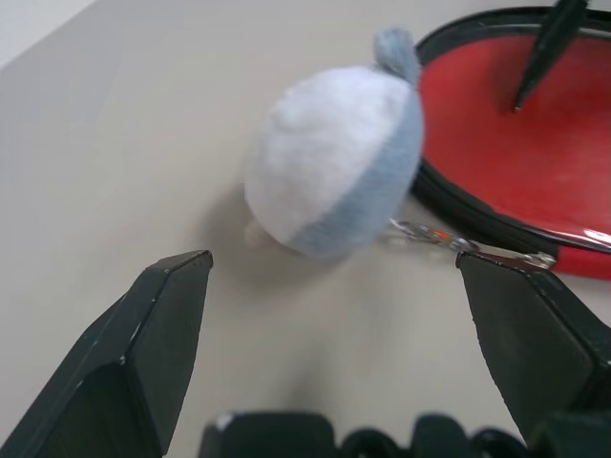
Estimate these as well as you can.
Operator: the depth at the spot at column 271, row 166?
Robot: About 147 millimetres
Operator: the depth at the grey-white plush ball located at column 334, row 172?
Robot: About 135 millimetres
Operator: the depth at the spot at column 532, row 102?
Robot: About 205 millimetres
Operator: the depth at the spot at column 297, row 278?
Robot: About 170 millimetres
Operator: the depth at the spot at column 285, row 218?
Robot: About 148 millimetres
Operator: the depth at the spot at column 478, row 236?
Robot: About 166 millimetres
